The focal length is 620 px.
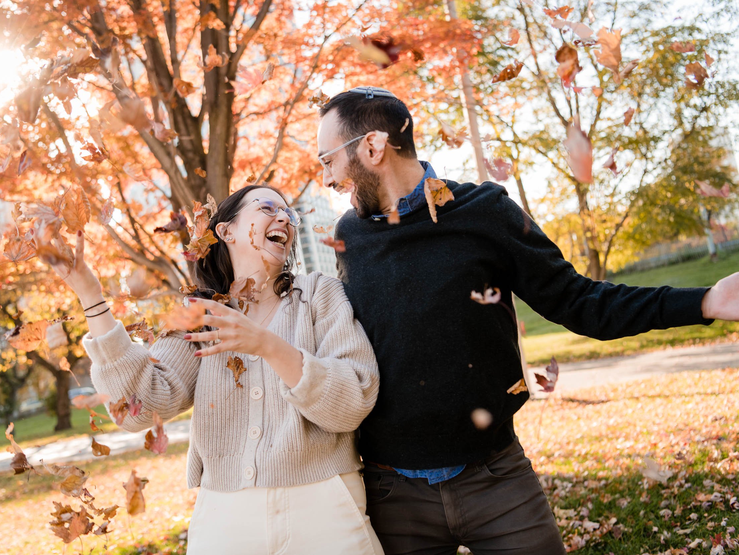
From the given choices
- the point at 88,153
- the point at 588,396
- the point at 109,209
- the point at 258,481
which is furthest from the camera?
the point at 588,396

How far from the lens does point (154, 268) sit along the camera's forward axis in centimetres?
551

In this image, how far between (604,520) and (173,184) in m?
3.97

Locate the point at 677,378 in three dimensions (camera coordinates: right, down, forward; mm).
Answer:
(4714, 1541, 9617)

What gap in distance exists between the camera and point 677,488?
4508 millimetres

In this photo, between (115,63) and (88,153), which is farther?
(88,153)

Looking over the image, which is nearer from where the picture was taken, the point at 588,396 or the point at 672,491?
the point at 672,491

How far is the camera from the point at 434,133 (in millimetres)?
11982

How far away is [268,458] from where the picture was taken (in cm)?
193

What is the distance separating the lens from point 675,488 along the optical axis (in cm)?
451

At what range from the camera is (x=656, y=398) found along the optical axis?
27.1 ft

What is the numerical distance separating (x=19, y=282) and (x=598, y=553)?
39.8 feet

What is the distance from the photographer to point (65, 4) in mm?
4483

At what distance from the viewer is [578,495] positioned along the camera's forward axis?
4.76 metres

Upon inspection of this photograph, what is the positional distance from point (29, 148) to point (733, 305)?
15.2 feet

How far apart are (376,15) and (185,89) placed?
9.75 ft

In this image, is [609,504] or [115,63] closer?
[115,63]

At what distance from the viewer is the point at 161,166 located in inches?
215

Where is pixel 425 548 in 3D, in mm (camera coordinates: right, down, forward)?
(193, 935, 2146)

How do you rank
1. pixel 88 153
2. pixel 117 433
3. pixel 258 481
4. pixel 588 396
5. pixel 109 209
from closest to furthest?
pixel 258 481 < pixel 109 209 < pixel 88 153 < pixel 588 396 < pixel 117 433

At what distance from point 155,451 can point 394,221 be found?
1.11 m

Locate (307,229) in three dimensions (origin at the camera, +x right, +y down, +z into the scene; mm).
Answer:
(-387, -295, 3810)

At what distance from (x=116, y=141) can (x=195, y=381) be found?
4218 millimetres
